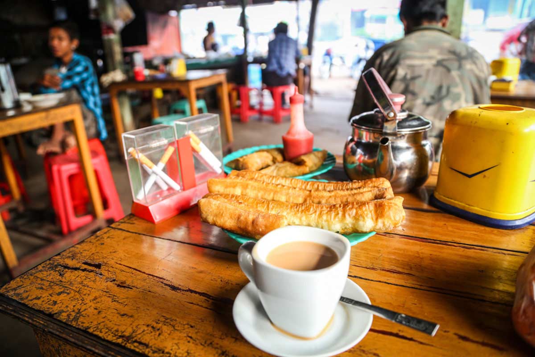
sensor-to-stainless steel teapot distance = 56.2 cm
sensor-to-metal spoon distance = 35.1 cm
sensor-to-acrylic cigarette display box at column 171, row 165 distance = 61.6 cm
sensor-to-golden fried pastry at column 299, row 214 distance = 48.9 cm
